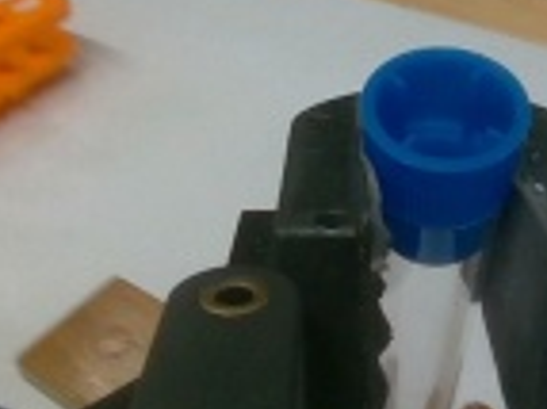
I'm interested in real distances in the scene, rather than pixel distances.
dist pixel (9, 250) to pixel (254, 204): 109 mm.
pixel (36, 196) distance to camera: 406 mm.
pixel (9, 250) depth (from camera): 379 mm.
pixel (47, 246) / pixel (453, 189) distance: 323 mm.
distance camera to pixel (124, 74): 479 mm.
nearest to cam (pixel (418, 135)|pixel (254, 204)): Pixel (418, 135).
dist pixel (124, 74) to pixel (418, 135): 413 mm.
